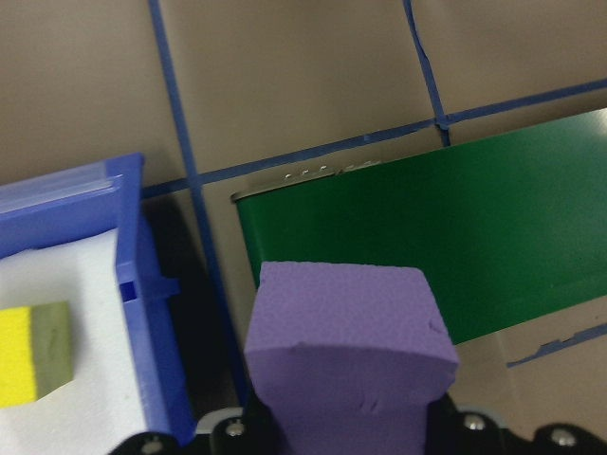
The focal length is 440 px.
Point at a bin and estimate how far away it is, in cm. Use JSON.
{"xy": [142, 313], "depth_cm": 24.3}
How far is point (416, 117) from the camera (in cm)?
42.0
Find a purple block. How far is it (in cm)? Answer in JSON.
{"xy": [346, 346], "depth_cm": 12.1}
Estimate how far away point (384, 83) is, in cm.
42.0
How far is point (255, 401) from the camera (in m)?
0.124
